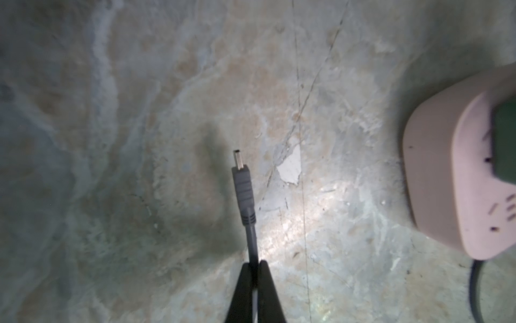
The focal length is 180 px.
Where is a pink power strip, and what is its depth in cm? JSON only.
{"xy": [463, 202], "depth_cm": 10.2}
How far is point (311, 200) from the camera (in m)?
0.111
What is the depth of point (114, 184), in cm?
8.8
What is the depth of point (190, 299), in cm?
10.6
